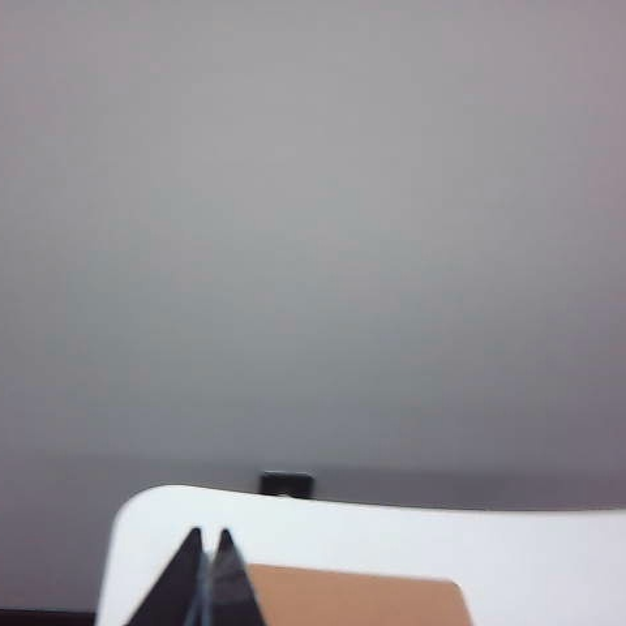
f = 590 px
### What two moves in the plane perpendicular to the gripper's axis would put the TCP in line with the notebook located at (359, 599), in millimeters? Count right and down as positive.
(+77, +318)

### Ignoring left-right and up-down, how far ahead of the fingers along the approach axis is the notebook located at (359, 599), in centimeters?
21.9

